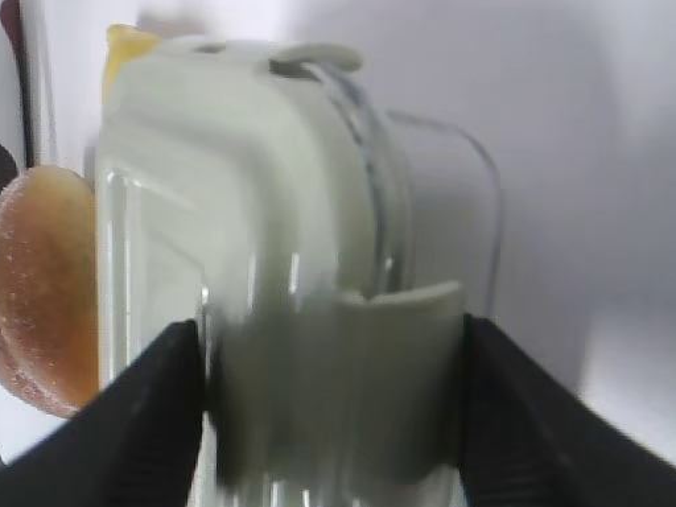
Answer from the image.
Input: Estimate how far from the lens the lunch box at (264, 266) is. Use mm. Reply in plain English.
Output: The camera is separated from the lunch box at (264, 266) by 97 mm.
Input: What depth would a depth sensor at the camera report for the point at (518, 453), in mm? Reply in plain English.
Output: The depth of the point at (518, 453) is 87 mm.
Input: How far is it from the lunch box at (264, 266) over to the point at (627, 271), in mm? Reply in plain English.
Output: The distance from the lunch box at (264, 266) to the point at (627, 271) is 71 mm.
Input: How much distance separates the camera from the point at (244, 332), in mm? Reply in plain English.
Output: Seen from the camera, the point at (244, 332) lies at a depth of 100 mm.
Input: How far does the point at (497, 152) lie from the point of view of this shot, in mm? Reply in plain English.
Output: The range from the camera to the point at (497, 152) is 142 mm.
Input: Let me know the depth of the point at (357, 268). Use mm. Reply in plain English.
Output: In camera coordinates, the point at (357, 268) has a depth of 92 mm.
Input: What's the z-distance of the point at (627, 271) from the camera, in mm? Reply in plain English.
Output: The depth at the point at (627, 271) is 123 mm.
